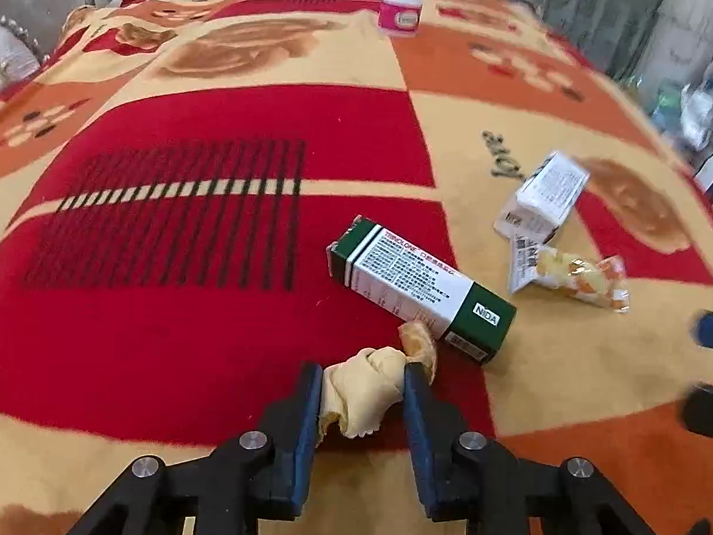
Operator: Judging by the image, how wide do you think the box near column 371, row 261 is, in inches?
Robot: Something like 1.0 inches.
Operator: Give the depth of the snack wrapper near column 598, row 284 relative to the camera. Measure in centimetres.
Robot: Maybe 15.1 centimetres.
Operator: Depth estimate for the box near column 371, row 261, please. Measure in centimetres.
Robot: Around 13.2 centimetres.
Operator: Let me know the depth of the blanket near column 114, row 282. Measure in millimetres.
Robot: Looks like 136 millimetres.
